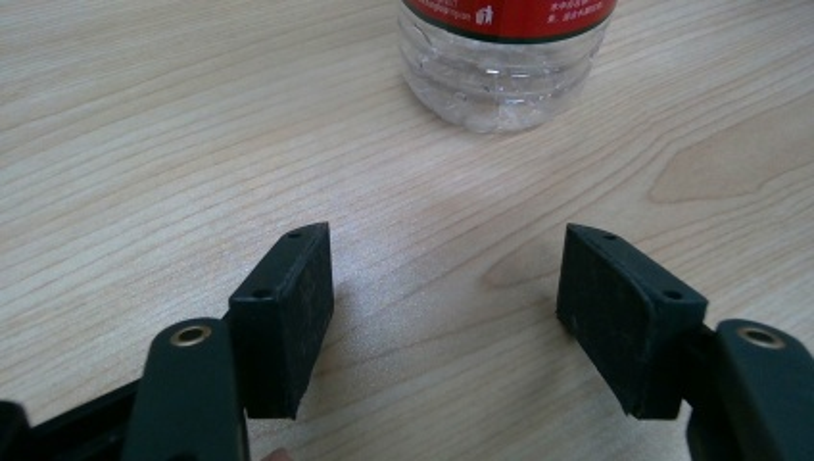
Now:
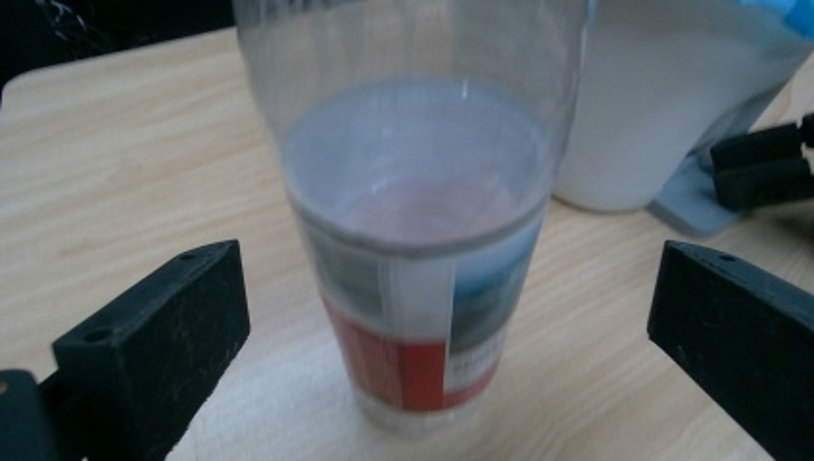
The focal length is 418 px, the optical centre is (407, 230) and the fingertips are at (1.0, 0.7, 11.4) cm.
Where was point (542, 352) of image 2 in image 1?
[641, 71]
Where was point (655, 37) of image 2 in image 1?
out of view
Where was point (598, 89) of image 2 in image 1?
out of view
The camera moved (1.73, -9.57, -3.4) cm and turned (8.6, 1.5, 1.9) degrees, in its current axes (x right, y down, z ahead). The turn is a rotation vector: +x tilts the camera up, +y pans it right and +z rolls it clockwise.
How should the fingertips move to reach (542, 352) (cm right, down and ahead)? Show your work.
Match in image 1: (641, 71)
Lens distortion: small
Without the rotation = (641, 71) rotated by (-8.6, -1.5, -1.9) degrees = (613, 134)
Parallax in y = 134 − 352 = -218 px
Pixels from centre = 134 − 230 = -96 px
Depth = (focal length × move down − pixels from centre × move ahead) ÷ parallax = (418 × (-9.57) − (-96) × (-3.4)) ÷ (-218) = (-4000.26 − 326.4) ÷ (-218) = -4326.66 ÷ (-218) = 19.8 cm
Right of the camera = (x − centre x) × depth ÷ focal length = (542 − 407) × 19.8 ÷ 418 = 6.4 cm
Down from the camera = (y − centre y) × depth ÷ focal length = (352 − 230) × 19.8 ÷ 418 = 5.8 cm
From the fingertips = (right, down, depth) − fingertips = (6.4, 5.8, 19.8) − (1.0, 0.7, 11.4) = (5.4, 5.1, 8.4) cm
If I closed now, would that point be between the fingertips? no
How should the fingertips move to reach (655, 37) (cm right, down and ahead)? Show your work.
Match in image 1: out of view, so can't triangulate
Depth by eye ≈ 17.1 cm
Right of the camera ≈ 10.3 cm
Down from the camera ≈ -8.0 cm
From the fingertips = (right, down, depth) − fingertips = (10.3, -8.0, 17.1) − (1.0, 0.7, 11.4) = (9.3, -8.7, 5.7) cm
If I closed now, would that point be between the fingertips? no
